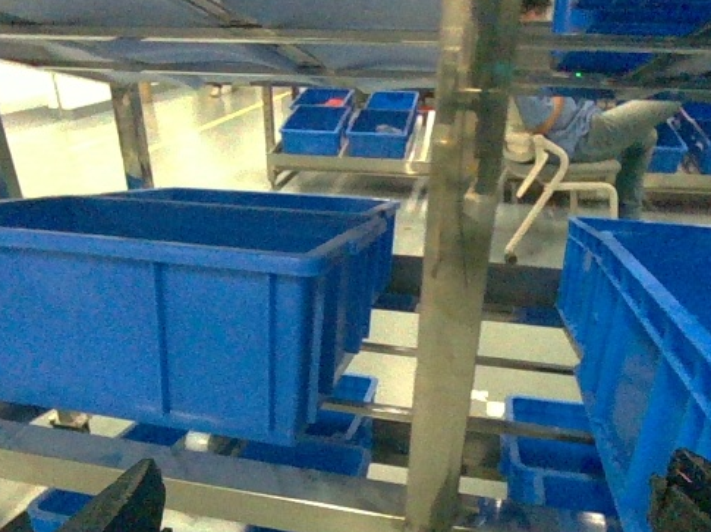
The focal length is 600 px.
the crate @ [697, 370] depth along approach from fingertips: 203 mm
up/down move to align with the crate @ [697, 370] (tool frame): down: 108 mm
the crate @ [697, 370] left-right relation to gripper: right
